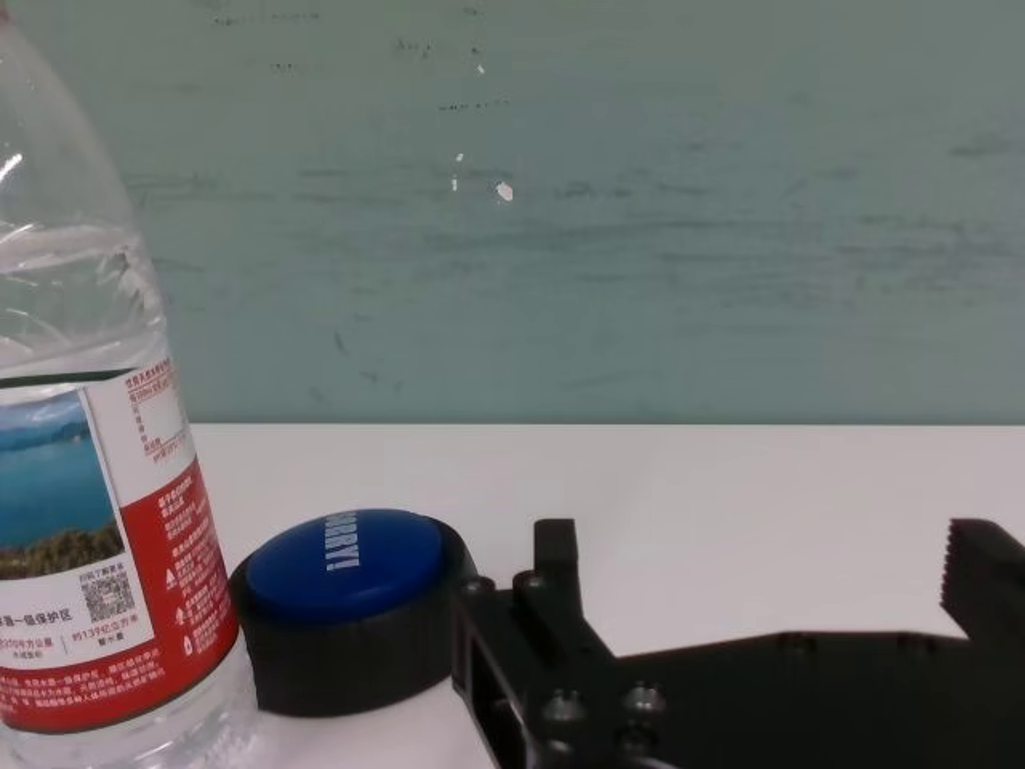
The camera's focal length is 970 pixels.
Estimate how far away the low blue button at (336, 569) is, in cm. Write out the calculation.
Physical size: about 6.0 cm
Edges: (251, 591), (441, 543)
Size in the image = sqrt((441 - 251)^2 + (591 - 543)^2) = 196 px
Distance from the camera = focal length * physical size / size in the image = 970 * 6.0 / 196 = 29.7 cm
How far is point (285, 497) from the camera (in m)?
0.46
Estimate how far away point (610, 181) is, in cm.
46.6
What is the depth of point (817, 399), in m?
0.48
